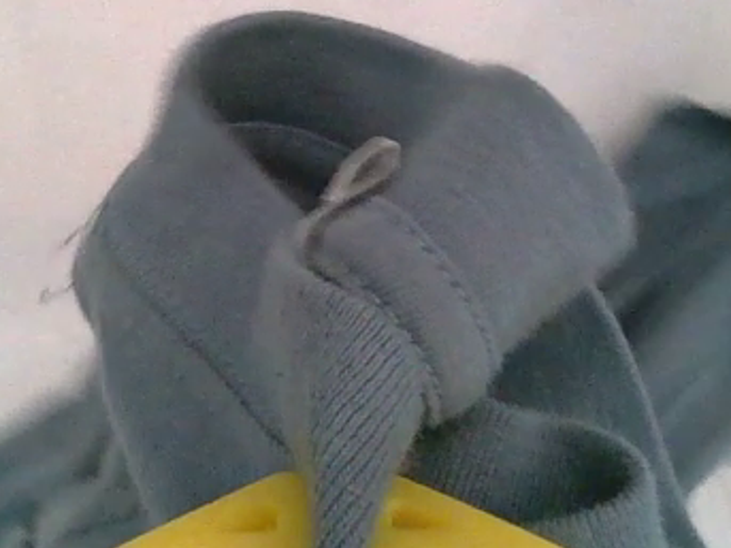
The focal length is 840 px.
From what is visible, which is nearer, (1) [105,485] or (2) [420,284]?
(2) [420,284]

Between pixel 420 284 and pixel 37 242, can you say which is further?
pixel 37 242

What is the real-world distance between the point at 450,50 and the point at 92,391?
25.1 centimetres

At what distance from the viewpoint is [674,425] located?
0.40m

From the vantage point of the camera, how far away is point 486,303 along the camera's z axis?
95mm

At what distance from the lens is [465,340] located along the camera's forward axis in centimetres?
9.2

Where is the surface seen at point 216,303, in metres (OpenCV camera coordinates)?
(-0.021, 0.004, 0.119)

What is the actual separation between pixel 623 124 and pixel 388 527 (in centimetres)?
42.0

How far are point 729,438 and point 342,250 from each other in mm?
376

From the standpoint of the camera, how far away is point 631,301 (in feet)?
1.32

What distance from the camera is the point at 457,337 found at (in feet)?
0.30

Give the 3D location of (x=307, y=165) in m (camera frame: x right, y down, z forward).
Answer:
(-0.010, -0.020, 0.150)

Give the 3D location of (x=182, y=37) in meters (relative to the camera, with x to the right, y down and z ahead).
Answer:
(-0.091, -0.117, 0.405)

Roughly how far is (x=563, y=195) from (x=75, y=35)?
0.35 metres

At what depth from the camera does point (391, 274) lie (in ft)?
0.30

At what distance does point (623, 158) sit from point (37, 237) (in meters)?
0.30

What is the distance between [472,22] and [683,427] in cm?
23.2

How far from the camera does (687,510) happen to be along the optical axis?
16.10 inches

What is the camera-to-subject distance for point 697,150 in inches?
16.85

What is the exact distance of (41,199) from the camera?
1.204ft
